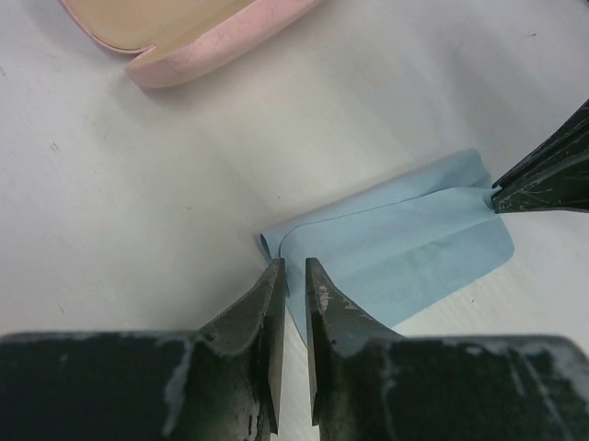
For the light-blue cloth near (406, 243), what's the left/right correction for the gripper? Use a full sentence. Answer: Compared with the fingertips, the light-blue cloth near (406, 243) sits off to the side by 5.7 centimetres right.
Side offset from my fingertips to the pink oblong case near (199, 41)? Use a full sentence. Answer: The arm's lateral step to align the jaws with the pink oblong case near (199, 41) is 3.4 centimetres left.
